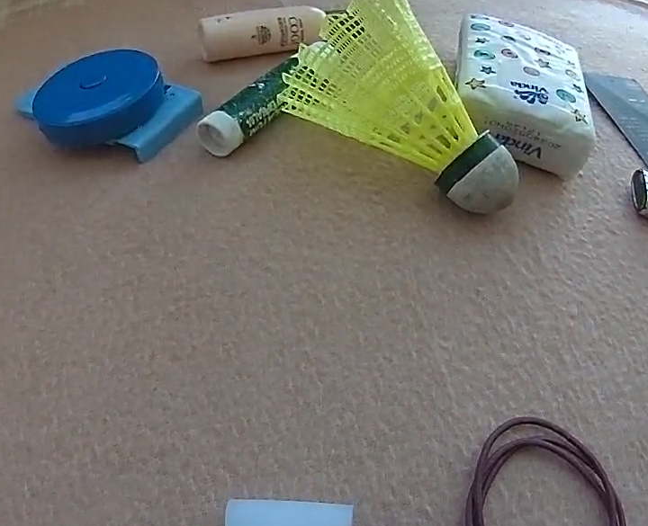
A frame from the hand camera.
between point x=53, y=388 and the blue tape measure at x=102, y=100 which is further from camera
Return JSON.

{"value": "blue tape measure at x=102, y=100"}

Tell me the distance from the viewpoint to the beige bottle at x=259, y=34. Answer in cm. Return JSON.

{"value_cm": 22.3}

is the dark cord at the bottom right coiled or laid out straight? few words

Coiled in loose loops

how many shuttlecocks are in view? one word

One

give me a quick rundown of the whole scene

A pinkish-tan textured surface with most items grouped along the top: a round blue item with a lighter blue base, a beige bottle, a green tube with a white end, a yellow shuttlecock and a Vinda tissue pack. At the right edge there's a flat grey piece and part of a shiny metal item. The middle is clear, with a dark purplish-brown cord at the bottom right and a whitish piece poking in at the bottom edge.

